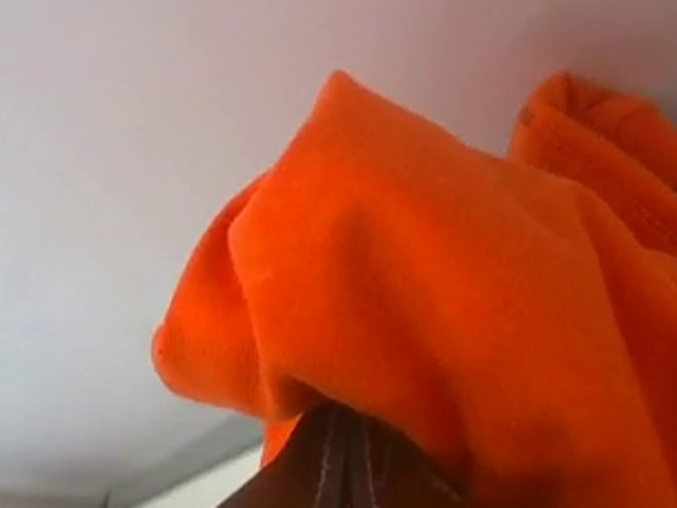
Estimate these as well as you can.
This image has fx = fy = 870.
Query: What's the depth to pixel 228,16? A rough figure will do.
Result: 19 centimetres
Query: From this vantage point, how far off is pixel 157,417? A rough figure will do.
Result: 51 centimetres
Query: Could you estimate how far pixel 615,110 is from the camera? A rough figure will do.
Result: 20 centimetres
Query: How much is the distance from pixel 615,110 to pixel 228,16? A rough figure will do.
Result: 9 centimetres
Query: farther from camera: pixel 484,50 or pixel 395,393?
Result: pixel 484,50
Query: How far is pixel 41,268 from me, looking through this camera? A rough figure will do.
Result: 32 centimetres
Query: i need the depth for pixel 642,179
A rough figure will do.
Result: 18 centimetres
